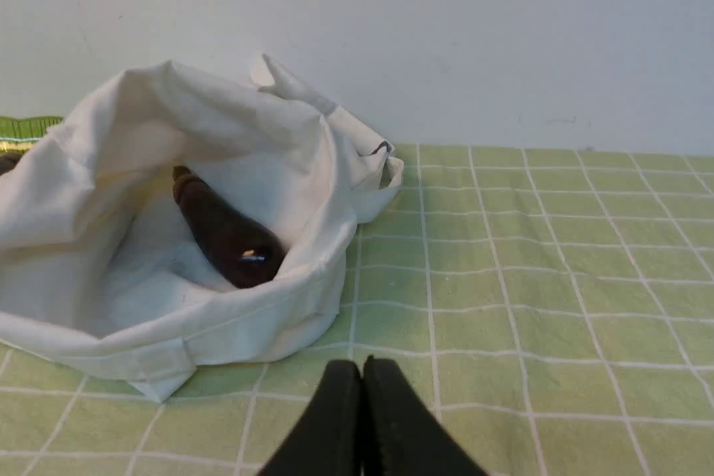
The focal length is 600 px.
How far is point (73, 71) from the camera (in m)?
0.556
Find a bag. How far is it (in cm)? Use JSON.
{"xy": [139, 198], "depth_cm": 41.5}
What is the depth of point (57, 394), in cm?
31.5
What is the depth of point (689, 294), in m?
0.397
